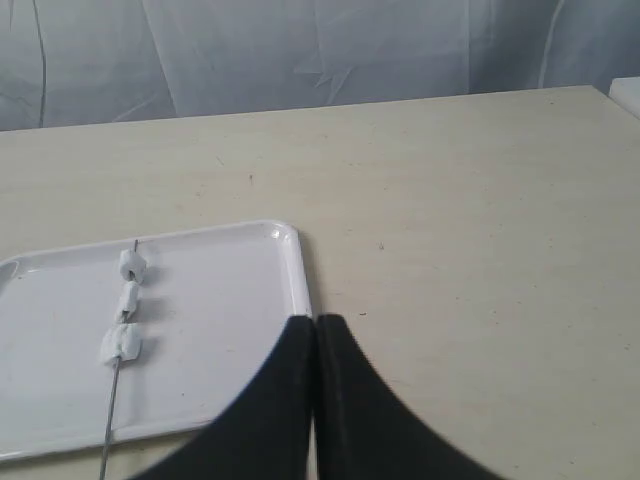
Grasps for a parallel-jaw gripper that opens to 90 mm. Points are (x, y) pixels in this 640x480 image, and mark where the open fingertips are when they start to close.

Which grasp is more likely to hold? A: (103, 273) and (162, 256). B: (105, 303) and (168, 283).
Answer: A

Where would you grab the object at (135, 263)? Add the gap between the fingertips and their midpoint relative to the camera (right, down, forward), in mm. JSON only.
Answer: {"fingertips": [[112, 269], [153, 268]], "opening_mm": 35, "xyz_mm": [-152, 40, 404]}

